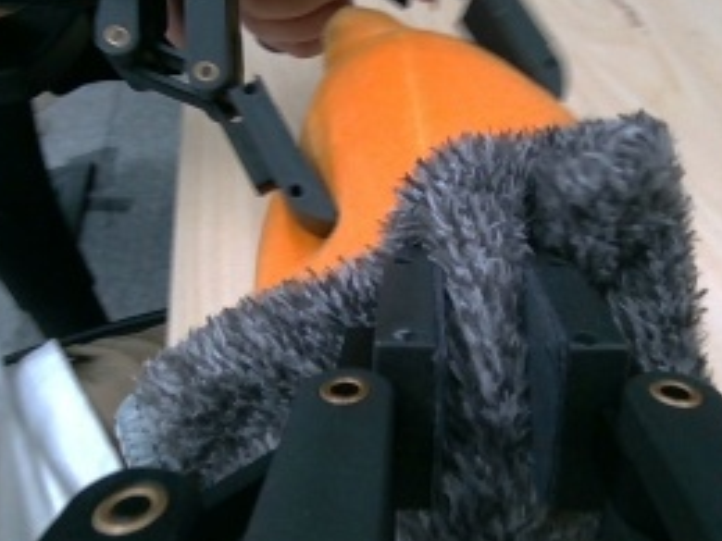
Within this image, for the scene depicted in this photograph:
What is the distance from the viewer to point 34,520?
0.906 feet

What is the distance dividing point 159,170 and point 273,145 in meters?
1.364

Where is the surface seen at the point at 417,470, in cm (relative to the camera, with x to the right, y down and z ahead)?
(0.7, 2.5, 7.5)

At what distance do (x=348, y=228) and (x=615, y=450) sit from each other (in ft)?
0.233

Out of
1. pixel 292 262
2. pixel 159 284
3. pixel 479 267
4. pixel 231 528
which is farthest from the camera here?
pixel 159 284

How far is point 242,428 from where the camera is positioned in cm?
9.6

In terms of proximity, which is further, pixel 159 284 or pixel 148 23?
pixel 159 284

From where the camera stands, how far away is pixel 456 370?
0.279 feet

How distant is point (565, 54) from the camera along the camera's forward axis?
0.317 m

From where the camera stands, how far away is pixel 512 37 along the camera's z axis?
0.497 feet

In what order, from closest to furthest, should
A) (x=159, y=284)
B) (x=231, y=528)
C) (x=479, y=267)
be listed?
(x=231, y=528) → (x=479, y=267) → (x=159, y=284)

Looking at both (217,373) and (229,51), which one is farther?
(229,51)

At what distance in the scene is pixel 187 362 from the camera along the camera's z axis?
0.310ft

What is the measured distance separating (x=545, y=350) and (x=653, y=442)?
2.0cm

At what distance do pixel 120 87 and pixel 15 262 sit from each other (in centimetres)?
136.3

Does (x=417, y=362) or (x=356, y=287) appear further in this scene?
(x=356, y=287)

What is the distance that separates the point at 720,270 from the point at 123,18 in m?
0.215

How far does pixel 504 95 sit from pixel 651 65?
0.709 ft

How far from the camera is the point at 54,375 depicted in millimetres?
338

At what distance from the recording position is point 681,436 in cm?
6.0

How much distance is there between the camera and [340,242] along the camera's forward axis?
4.92 inches

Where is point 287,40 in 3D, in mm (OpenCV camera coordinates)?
(-24, -77, 201)

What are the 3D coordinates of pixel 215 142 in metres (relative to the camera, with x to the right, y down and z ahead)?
(-0.077, -0.068, 0.326)
